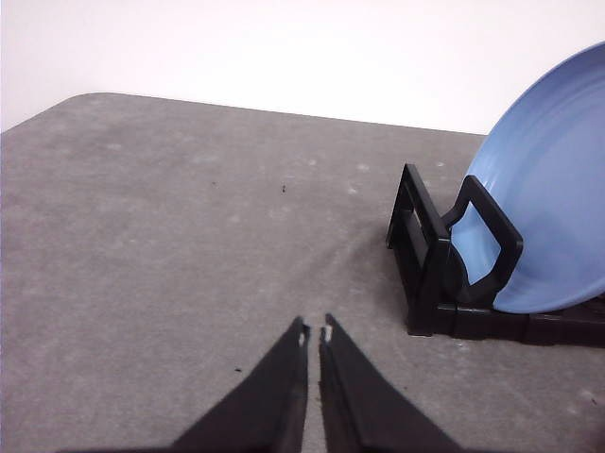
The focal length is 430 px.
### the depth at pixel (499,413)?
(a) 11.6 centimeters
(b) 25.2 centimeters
b

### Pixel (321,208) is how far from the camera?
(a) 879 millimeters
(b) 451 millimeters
b

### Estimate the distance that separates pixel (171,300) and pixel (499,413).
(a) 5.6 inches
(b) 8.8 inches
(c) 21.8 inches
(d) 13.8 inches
b

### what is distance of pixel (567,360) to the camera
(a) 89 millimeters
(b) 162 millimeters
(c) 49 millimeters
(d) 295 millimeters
d

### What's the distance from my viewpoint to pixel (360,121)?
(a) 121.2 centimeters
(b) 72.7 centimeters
b

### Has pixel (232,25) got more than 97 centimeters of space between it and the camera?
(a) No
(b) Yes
a

